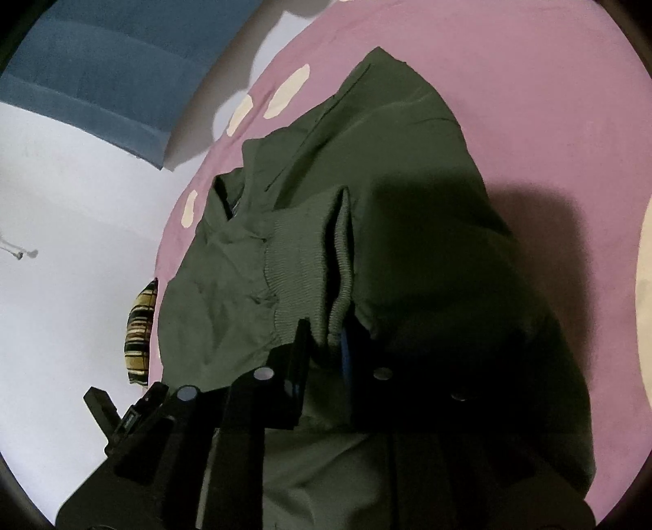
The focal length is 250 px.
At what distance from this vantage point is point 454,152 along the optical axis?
93mm

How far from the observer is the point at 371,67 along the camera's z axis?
111 mm

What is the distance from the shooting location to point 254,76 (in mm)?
563

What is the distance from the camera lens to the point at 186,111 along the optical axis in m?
0.617

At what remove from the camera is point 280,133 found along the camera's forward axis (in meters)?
0.211

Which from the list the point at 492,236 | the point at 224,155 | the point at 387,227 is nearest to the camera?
the point at 492,236

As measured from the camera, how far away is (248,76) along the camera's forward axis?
1.828 ft

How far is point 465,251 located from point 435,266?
0.013 meters

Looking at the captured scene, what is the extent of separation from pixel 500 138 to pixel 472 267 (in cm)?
5.8

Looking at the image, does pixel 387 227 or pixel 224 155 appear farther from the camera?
pixel 224 155

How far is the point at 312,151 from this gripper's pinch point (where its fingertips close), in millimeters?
107

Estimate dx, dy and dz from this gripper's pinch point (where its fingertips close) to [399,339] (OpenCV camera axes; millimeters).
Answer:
(28, -8, -38)

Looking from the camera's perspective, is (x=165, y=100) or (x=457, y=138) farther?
(x=165, y=100)

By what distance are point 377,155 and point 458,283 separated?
2.90 inches

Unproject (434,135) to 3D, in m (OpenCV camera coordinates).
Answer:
(0.051, -0.061, 0.100)

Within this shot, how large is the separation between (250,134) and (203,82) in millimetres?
469

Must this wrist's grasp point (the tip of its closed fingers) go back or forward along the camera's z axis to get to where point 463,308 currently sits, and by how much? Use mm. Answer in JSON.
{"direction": "back", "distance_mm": 48}

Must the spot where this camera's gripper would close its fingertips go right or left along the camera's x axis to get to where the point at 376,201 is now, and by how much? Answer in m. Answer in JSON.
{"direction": "right", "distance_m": 0.022}

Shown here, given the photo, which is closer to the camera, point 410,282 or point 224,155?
point 410,282

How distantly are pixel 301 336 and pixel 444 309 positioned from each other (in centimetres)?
6.0

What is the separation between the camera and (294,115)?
0.245 m

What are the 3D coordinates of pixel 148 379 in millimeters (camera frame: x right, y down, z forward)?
(-594, 385, 625)

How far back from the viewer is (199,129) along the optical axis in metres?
0.691

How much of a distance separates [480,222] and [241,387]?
0.106 m

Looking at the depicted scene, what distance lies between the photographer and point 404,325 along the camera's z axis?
92 millimetres

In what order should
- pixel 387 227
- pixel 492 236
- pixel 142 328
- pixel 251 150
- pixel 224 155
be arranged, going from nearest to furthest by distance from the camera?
pixel 492 236 → pixel 387 227 → pixel 251 150 → pixel 224 155 → pixel 142 328

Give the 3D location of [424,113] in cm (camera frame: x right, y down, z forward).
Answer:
(4.9, -7.6, 10.2)
